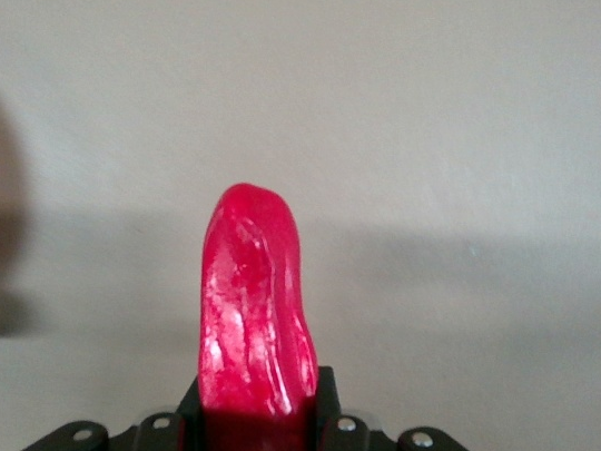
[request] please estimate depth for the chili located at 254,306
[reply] Around 4.8 inches.
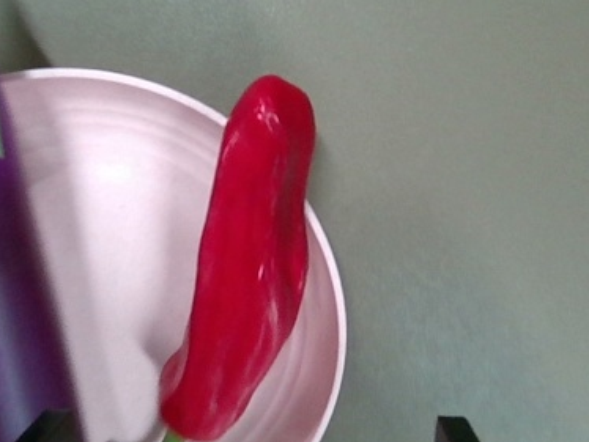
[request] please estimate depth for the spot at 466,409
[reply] Around 10.7 inches.
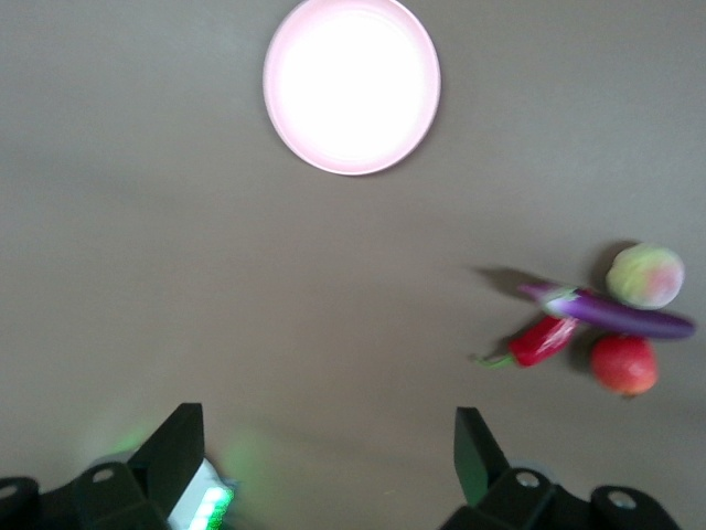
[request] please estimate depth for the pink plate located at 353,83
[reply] Around 19.7 inches.
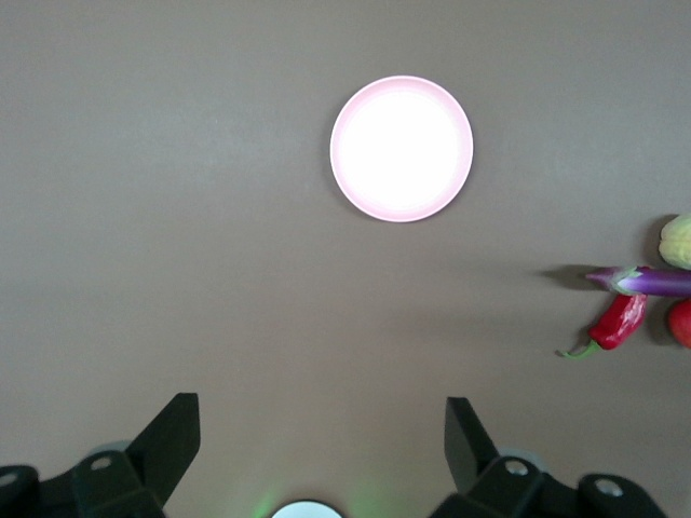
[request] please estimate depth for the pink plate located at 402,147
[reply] Around 23.5 inches.
